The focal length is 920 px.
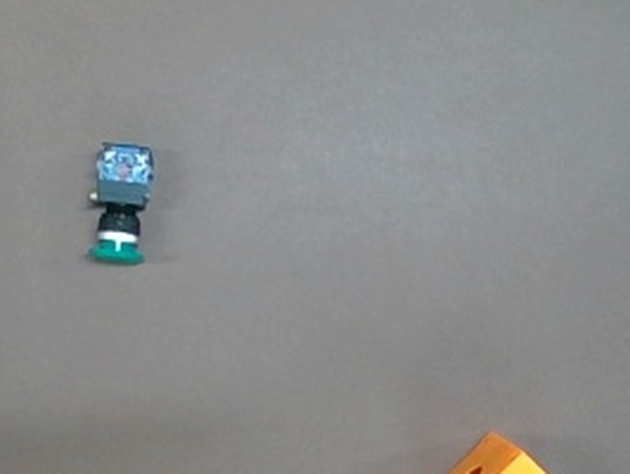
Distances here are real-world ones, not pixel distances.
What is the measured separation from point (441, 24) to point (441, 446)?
0.298m

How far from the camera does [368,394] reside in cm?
66.1

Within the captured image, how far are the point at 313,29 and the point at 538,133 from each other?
6.87 inches

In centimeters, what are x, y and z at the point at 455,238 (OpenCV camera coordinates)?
(9.9, 0.3, 67.0)

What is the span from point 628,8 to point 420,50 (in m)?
0.148

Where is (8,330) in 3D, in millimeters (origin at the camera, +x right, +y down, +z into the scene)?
(-220, 66, 638)

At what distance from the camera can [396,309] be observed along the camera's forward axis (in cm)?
66.5

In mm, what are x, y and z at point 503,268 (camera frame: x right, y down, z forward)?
(133, 24, 673)

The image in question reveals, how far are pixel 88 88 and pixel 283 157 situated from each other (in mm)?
145

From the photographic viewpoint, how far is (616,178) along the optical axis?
2.236 ft

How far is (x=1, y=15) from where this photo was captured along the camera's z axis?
0.645m

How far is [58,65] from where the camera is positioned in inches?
25.49

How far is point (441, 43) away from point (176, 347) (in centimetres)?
28.3

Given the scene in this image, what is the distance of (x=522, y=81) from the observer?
2.221ft

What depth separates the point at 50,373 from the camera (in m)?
0.640

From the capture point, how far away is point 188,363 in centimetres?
65.0

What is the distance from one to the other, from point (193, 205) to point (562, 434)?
0.315 m

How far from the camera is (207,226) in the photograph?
2.146 ft
